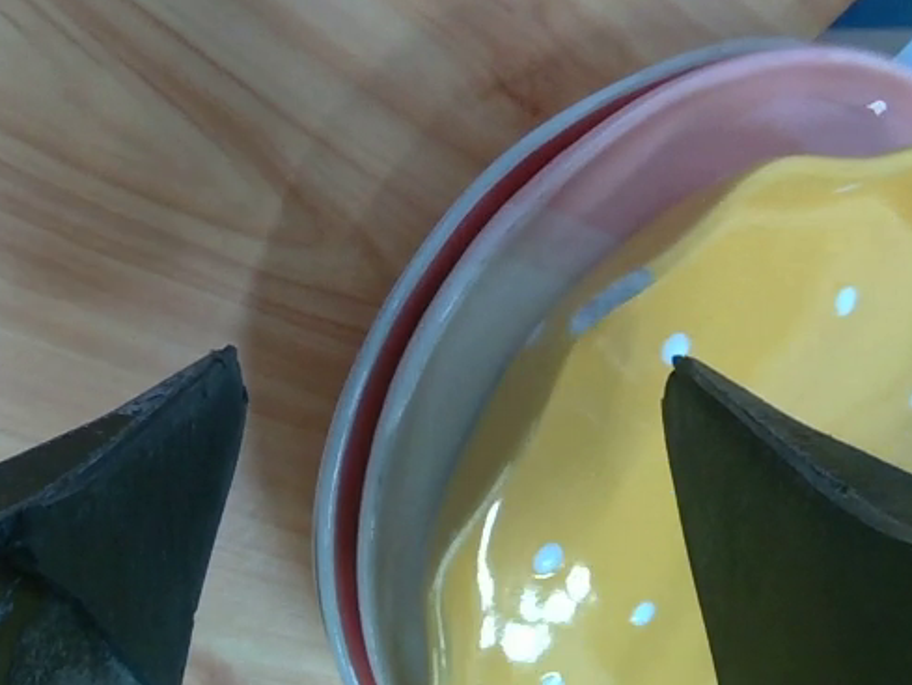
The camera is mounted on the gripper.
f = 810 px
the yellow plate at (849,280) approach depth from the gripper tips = 1.4 inches
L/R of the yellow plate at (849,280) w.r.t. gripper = Right
